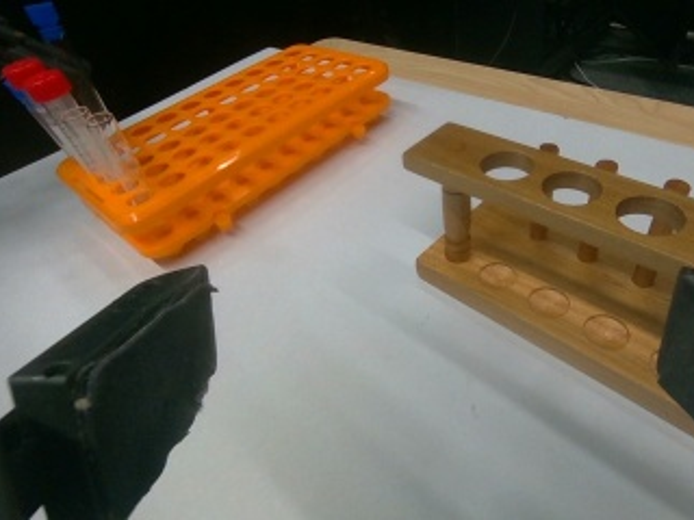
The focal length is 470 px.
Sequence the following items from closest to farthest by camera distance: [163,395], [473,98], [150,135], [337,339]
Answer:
[163,395]
[337,339]
[150,135]
[473,98]

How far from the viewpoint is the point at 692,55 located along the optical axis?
1.636 meters

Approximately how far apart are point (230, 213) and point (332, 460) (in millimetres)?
202

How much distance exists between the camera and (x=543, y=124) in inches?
14.33

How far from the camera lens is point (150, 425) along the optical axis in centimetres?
7.0

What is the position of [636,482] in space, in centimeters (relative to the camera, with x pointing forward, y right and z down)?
(17.4, 11.3, 8.7)

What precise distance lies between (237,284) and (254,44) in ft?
4.040

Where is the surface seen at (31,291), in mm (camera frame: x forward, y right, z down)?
(340, -214, 21)

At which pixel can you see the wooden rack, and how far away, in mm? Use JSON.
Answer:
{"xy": [580, 226], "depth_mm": 164}

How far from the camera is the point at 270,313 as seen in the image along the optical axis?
0.279 meters

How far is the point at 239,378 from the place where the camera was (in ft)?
0.821

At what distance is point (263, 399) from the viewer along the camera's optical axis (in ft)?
0.780

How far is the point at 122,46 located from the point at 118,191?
933 millimetres

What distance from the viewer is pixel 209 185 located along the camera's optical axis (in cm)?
31.4

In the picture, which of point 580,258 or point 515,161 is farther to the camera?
point 580,258

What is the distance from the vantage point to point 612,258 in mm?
235

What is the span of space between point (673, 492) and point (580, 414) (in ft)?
0.138

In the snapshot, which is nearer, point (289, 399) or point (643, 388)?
point (643, 388)
